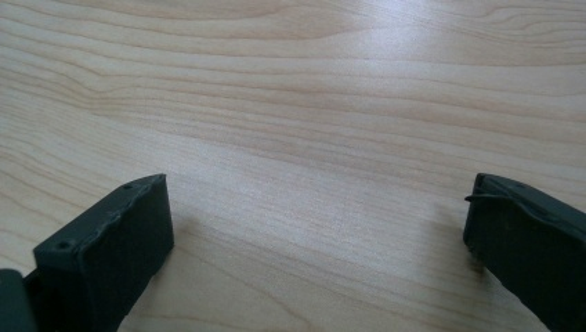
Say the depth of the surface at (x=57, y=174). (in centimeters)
10.7 cm

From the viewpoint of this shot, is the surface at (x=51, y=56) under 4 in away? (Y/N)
N

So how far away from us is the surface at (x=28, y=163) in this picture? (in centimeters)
10.9 cm

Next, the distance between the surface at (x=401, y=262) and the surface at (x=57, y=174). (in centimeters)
12.2 cm

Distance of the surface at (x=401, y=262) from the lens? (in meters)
0.094 m

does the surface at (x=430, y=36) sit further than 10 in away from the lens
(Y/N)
N

